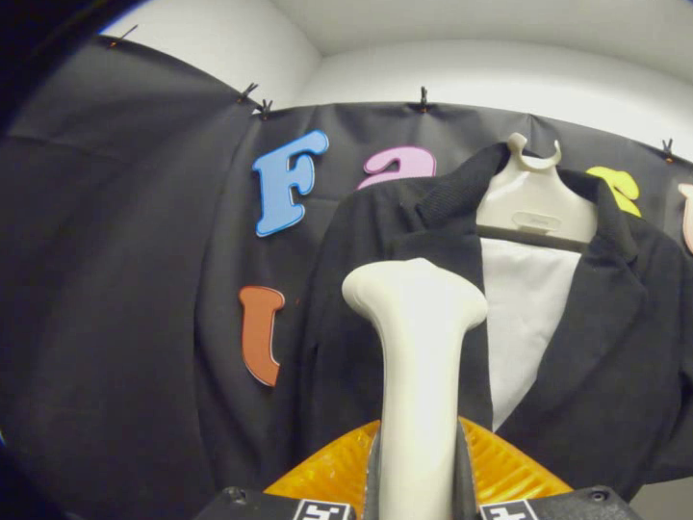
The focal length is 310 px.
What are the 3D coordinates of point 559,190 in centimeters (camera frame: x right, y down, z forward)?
(21.7, -9.5, 26.5)

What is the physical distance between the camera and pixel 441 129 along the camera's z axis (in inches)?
33.00

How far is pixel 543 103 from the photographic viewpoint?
783mm

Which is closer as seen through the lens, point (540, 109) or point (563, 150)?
point (563, 150)

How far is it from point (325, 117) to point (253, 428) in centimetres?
118.0

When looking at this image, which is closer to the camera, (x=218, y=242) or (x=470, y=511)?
(x=470, y=511)

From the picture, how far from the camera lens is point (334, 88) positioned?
1.429 meters

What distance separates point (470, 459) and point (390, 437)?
0.033 metres

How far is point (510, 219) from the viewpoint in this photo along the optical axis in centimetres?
26.6

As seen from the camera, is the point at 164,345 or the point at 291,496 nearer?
the point at 291,496

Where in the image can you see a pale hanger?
(535, 202)

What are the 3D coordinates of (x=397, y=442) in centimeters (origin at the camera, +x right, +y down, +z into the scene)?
(1.5, 7.7, 9.6)

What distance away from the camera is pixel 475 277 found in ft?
0.806

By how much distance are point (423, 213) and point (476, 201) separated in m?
0.056

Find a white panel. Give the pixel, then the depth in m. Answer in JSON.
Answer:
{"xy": [526, 323], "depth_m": 0.223}

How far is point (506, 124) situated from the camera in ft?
2.512

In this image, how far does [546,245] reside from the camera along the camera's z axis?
24.4 cm

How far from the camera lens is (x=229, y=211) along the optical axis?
38.06 inches

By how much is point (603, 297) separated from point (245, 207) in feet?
3.264
